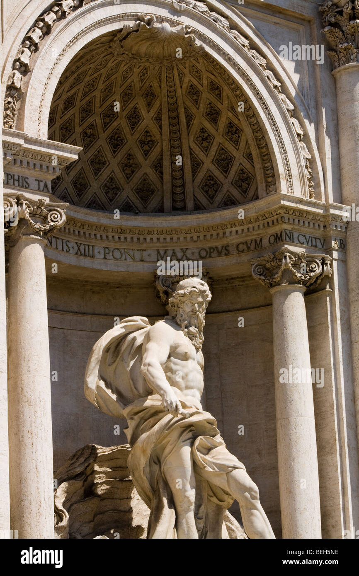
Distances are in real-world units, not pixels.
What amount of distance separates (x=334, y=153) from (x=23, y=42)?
5328 mm

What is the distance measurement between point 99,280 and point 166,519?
5429 millimetres

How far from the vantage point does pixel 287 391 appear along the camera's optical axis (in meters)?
20.1

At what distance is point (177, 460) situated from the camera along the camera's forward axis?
56.3ft

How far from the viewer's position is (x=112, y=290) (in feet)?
71.3

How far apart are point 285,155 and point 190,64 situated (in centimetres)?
195

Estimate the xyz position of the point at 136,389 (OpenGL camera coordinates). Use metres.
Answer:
(-0.53, -1.26, -17.77)

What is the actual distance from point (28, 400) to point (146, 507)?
3.05 metres

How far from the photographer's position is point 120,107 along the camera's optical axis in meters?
21.6

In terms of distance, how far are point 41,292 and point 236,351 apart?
16.0 ft

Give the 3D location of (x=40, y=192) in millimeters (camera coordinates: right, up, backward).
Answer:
(-1771, 1226, -18312)

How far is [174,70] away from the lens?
21359 millimetres

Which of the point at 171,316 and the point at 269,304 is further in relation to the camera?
the point at 269,304

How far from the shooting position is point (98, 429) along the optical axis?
2108 cm

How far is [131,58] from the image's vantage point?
2089 centimetres

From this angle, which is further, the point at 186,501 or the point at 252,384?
the point at 252,384

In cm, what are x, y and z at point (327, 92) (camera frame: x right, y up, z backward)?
(225, 297, -2172)

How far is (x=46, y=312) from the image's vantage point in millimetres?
17922

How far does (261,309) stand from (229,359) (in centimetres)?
91

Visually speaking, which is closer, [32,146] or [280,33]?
[32,146]

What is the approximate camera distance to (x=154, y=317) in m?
21.8
